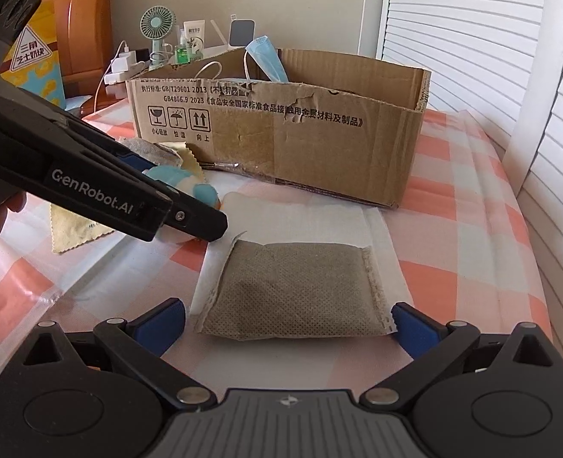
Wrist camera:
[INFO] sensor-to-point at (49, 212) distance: 0.224 metres
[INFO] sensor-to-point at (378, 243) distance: 0.194 metres
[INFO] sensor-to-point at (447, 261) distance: 0.184 metres
